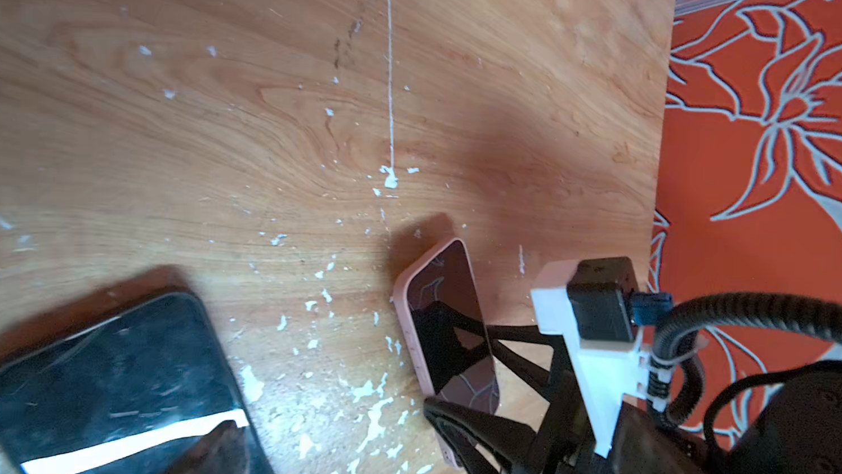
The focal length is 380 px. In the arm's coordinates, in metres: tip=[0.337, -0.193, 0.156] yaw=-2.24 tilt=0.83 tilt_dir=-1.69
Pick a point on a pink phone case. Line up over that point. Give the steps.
Pink phone case: at (426, 258)
Going straight down, the gripper lands at: (235, 313)
Offset right in the picture ≈ 0.119 m
Offset up in the picture ≈ 0.016 m
Picture right, in the arm's axes = (cos(yaw), sin(yaw)) = (cos(-2.24), sin(-2.24)) = (-0.620, -0.784)
Picture up, in the arm's axes = (-sin(yaw), cos(yaw)) = (0.784, -0.620)
Move = offset right × picture right + offset up × picture up = 0.119 × (-0.620, -0.784) + 0.016 × (0.784, -0.620) = (-0.061, -0.103) m
New position = tip + move = (0.337, -0.193) + (-0.061, -0.103) = (0.276, -0.296) m
Distance to move = √((-0.061)² + (-0.103)²) = 0.120 m
Lined up already (within 0.02 m)? 0.120 ≥ 0.02, so no
